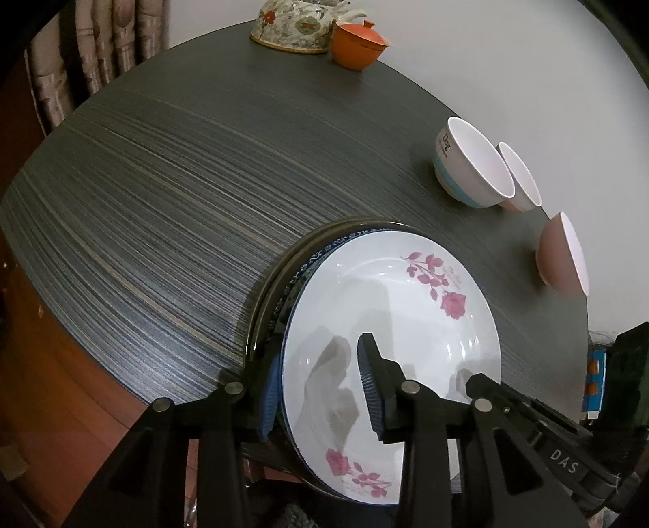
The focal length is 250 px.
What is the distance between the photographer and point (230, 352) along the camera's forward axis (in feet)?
0.416

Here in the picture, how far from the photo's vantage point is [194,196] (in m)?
0.145

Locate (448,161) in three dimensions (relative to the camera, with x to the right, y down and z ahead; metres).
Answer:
(0.119, -0.111, 0.205)

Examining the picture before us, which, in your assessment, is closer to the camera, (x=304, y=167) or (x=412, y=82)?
(x=304, y=167)

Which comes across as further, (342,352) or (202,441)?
(342,352)

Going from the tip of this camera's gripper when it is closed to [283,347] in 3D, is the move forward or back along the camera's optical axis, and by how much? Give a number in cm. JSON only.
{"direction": "back", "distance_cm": 3.0}

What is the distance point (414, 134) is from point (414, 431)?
1.036 feet

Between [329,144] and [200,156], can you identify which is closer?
[200,156]

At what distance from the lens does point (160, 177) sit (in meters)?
0.139

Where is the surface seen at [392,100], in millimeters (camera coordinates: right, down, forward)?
(92, -247, 281)

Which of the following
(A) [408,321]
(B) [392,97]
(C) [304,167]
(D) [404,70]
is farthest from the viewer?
(D) [404,70]

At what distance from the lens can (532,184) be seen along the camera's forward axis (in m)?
0.275

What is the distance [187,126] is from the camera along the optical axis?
15.8cm

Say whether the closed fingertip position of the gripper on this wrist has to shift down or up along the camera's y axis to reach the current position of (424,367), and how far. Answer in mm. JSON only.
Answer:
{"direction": "down", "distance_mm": 25}

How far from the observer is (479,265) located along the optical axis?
227mm

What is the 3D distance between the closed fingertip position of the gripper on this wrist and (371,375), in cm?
4.9

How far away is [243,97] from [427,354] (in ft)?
0.896

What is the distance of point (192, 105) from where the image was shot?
167 mm

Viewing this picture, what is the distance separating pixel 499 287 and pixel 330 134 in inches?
9.54

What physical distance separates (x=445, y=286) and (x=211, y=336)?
0.152 meters

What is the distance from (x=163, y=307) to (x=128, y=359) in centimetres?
3.9

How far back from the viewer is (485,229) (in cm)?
25.7

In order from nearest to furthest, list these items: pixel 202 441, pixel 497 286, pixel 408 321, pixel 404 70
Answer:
pixel 202 441
pixel 408 321
pixel 497 286
pixel 404 70

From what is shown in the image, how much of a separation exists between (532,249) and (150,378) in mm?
492

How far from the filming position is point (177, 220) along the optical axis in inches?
5.37

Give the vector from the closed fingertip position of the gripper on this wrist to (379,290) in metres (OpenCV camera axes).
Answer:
(0.031, -0.026, 0.014)

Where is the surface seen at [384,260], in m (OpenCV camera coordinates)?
(0.034, -0.009, 0.144)
